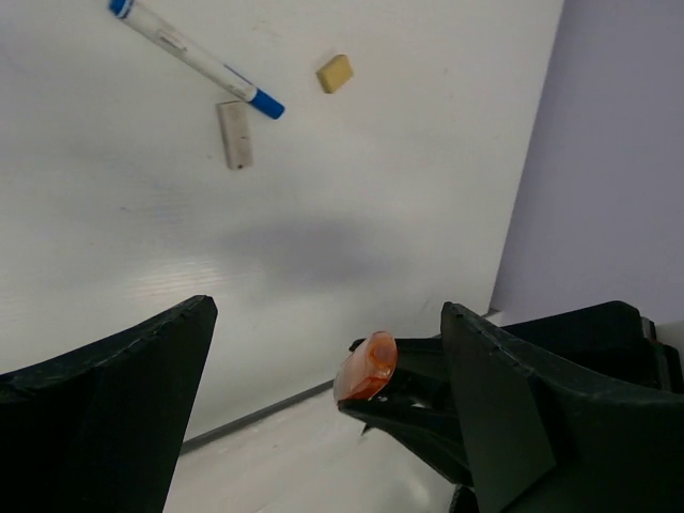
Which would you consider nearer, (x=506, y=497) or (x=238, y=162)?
(x=506, y=497)

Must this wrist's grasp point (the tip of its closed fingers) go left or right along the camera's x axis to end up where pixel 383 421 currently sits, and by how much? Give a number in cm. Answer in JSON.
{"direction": "right", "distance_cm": 2.5}

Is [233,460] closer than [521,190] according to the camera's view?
Yes

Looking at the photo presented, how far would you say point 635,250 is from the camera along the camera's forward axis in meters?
0.680

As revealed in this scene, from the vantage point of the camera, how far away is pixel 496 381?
0.095 metres

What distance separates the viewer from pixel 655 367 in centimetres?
15.7

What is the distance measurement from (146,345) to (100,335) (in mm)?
271

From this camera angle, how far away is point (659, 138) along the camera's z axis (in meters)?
0.637

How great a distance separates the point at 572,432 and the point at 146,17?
1.069 ft

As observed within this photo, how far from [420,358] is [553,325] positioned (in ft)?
0.198

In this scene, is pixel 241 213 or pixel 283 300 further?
pixel 283 300

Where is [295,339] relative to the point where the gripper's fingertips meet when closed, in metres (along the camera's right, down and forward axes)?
(-0.047, 0.074, 0.332)

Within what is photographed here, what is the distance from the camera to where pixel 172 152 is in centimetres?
32.3

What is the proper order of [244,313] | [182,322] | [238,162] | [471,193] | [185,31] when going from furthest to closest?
[471,193] > [244,313] > [238,162] > [185,31] > [182,322]

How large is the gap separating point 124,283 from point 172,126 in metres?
0.128

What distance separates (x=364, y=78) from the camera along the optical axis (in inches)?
17.01

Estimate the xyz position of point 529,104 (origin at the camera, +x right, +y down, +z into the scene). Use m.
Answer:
(0.313, -0.261, 0.696)

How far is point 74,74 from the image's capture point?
10.46 inches

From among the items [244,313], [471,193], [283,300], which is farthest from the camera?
[471,193]

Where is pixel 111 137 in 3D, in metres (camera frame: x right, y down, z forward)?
(-0.161, -0.086, 0.291)

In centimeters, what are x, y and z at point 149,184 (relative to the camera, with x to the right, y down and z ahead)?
(-14.7, -5.8, 31.8)

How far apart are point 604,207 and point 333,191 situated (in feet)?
1.700

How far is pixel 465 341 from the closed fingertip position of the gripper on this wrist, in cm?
5.2

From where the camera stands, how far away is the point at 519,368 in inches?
3.32

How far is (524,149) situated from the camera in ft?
2.400

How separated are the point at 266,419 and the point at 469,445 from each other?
408mm

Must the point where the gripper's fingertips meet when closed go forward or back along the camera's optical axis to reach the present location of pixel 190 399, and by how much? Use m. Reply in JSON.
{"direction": "back", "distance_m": 0.019}
